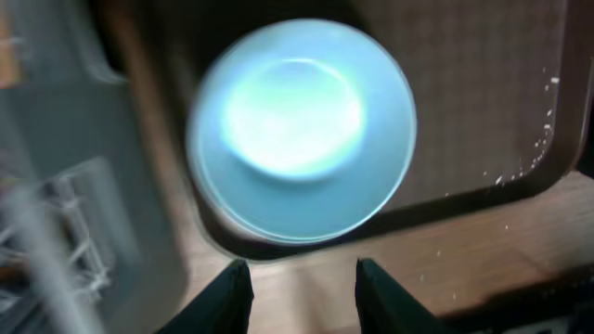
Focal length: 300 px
TCP aim correction toward the bowl at (302, 130) (inches):
0.1 to the right, then 0.2 up
fingers to the bowl at (302, 130) forward along the approach axis (inches):
4.9
